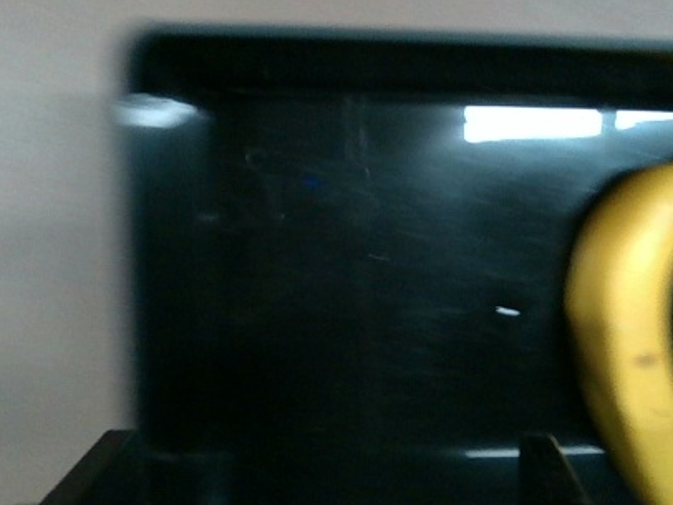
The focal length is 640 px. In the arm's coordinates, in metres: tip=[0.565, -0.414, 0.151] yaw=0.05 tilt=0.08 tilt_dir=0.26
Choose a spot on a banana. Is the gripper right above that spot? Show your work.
Banana: at (635, 239)
Going straight down, the gripper lands at: (324, 330)
Error right in the picture ≈ 0.139 m
Error up in the picture ≈ 0.045 m
Picture right, in the arm's axes = (cos(yaw), sin(yaw)) = (cos(0.05), sin(0.05)) = (0.999, 0.050)
Picture up, in the arm's axes = (-sin(yaw), cos(yaw)) = (-0.050, 0.999)
Move = error right × picture right + error up × picture up = 0.139 × (0.999, 0.050) + 0.045 × (-0.050, 0.999) = (0.137, 0.052) m
Goal = tip + move = (0.565, -0.414) + (0.137, 0.052) = (0.702, -0.362) m
Distance to move = √(0.137² + 0.052²) = 0.147 m
Lined up (within 0.02 m)? 0.147 ≥ 0.02, so no
